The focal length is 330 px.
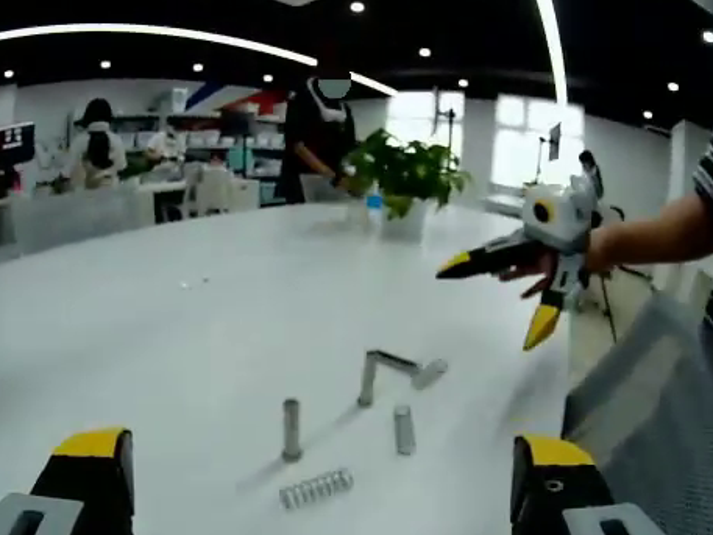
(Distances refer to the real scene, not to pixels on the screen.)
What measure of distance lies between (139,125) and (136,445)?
5.111 meters

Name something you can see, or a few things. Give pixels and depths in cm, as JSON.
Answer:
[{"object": "potted plant", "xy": [406, 175], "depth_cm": 95.8}]

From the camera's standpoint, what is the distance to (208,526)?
0.153m

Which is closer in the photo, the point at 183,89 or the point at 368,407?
the point at 368,407

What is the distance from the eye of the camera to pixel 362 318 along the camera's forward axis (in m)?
0.473

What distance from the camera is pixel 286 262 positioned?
27.18 inches

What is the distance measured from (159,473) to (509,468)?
0.935ft

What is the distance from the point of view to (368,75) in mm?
4979

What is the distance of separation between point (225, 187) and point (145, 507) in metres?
2.911

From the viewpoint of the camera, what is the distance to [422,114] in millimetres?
5015

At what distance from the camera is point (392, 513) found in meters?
0.184

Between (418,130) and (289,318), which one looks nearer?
(289,318)

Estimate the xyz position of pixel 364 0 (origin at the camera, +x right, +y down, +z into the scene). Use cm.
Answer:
(16.3, -304.0, 286.3)

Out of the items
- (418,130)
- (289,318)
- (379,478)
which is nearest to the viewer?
(379,478)

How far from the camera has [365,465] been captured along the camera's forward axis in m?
0.227

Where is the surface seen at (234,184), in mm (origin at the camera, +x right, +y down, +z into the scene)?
(-1127, -788, 2890)

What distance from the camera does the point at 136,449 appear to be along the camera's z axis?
197mm

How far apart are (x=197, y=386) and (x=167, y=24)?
14.928 feet
